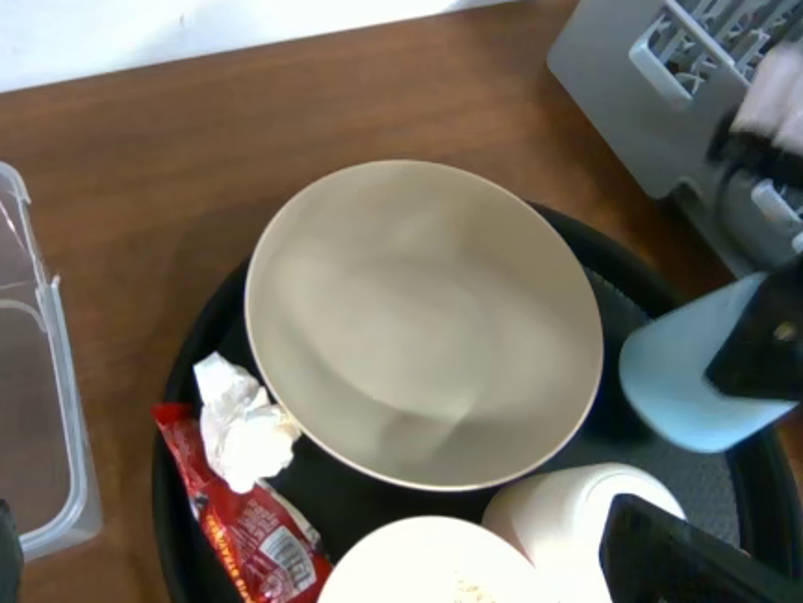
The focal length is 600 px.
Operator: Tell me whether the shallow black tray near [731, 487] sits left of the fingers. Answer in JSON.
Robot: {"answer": false}
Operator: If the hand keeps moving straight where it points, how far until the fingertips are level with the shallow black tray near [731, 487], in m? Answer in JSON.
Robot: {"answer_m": 0.209}
